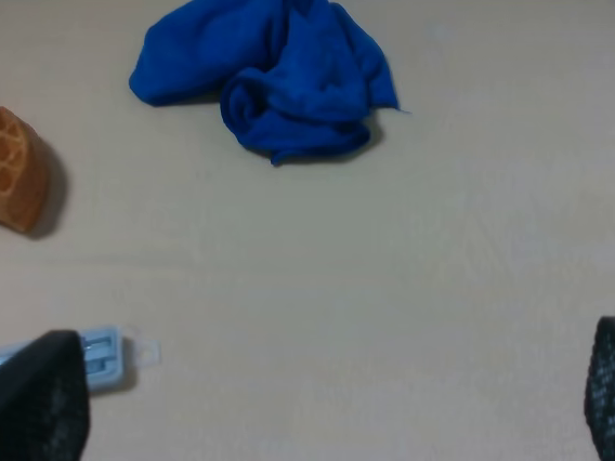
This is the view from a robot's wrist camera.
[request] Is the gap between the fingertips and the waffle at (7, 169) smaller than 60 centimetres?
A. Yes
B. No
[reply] A
